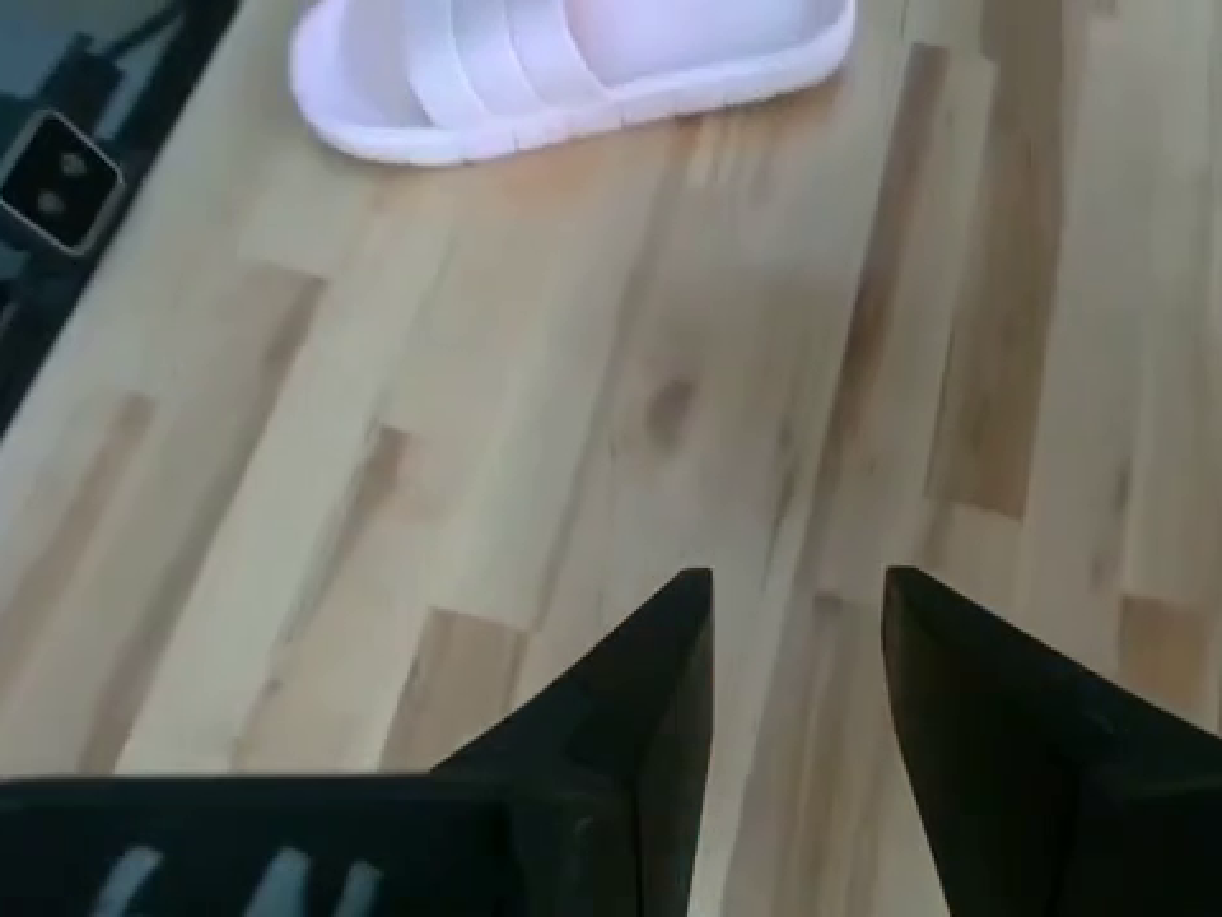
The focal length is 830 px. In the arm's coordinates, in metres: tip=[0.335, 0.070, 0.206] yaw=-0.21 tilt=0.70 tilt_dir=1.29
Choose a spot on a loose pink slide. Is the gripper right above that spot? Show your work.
Loose pink slide: at (568, 59)
Where the gripper would land: (729, 700)
Offset right in the image ≈ -0.069 m
Offset up in the image ≈ 0.245 m
Image right, in the arm's axes = (cos(yaw), sin(yaw)) = (cos(-0.21), sin(-0.21)) = (0.978, -0.208)
Image up, in the arm's axes = (-sin(yaw), cos(yaw)) = (0.208, 0.978)
Move = offset right × image right + offset up × image up = -0.069 × (0.978, -0.208) + 0.245 × (0.208, 0.978) = (-0.017, 0.254) m
Target = tip + move = (0.335, 0.070) + (-0.017, 0.254) = (0.318, 0.324) m
Length of the move = √((-0.017)² + 0.254²) = 0.255 m
Lined up (within 0.02 m)? 0.255 ≥ 0.02, so no
